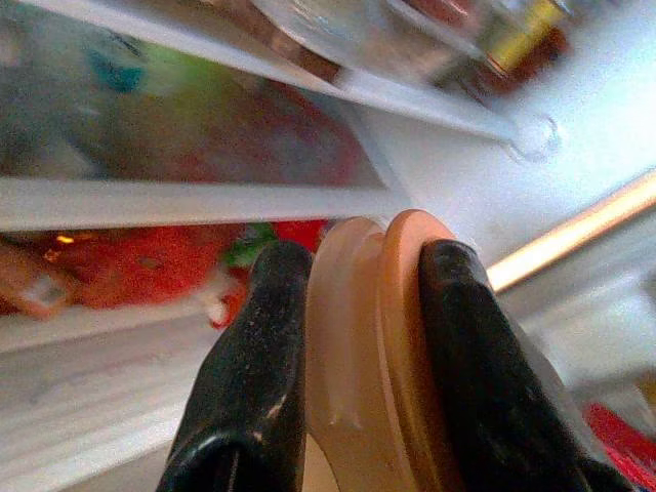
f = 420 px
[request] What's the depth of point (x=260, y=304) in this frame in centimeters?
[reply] approx. 7.2 centimeters
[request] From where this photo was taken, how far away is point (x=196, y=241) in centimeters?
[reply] approx. 45.2 centimeters
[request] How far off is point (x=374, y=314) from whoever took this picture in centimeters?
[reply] approx. 7.7 centimeters
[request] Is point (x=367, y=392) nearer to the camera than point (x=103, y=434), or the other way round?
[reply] point (x=367, y=392)
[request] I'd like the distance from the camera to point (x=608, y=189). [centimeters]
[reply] approx. 40.8 centimeters
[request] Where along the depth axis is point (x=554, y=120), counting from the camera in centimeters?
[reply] approx. 43.7 centimeters
